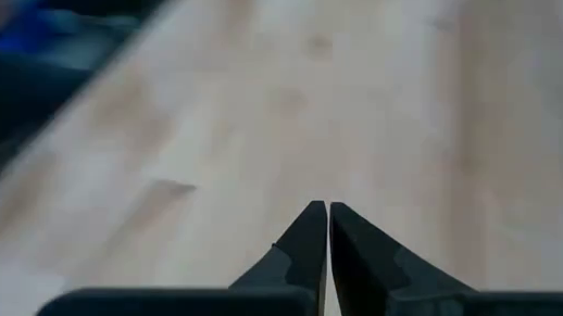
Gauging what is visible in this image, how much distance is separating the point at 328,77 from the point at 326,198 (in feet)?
0.381

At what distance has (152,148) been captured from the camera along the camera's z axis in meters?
0.252

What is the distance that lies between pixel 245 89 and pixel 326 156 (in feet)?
0.314

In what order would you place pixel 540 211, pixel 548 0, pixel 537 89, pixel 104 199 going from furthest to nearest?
pixel 548 0, pixel 537 89, pixel 104 199, pixel 540 211

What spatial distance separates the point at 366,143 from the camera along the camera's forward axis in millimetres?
238

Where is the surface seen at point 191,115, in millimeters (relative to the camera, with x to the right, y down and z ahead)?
(-67, -32, 270)

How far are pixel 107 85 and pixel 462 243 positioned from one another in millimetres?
291

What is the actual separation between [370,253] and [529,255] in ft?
0.519

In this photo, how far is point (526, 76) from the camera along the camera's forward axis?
0.879 feet

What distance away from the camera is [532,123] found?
9.31 inches

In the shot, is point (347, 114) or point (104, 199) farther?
point (347, 114)

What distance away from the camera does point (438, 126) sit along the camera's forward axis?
0.793 ft

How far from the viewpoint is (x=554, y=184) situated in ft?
0.672

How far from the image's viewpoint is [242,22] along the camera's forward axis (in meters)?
0.353

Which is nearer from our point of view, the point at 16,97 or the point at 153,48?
the point at 16,97

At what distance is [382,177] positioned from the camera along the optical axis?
21.9 centimetres

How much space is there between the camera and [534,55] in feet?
0.929

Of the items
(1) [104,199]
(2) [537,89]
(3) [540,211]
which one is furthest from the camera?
(2) [537,89]

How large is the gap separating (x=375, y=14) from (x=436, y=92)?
12.3 cm

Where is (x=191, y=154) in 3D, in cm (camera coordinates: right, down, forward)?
(-6.1, -0.2, 24.5)

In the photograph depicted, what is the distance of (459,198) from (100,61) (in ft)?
1.044

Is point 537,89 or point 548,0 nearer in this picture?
point 537,89

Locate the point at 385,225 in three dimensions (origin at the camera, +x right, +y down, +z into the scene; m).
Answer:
(0.059, 0.038, 0.198)
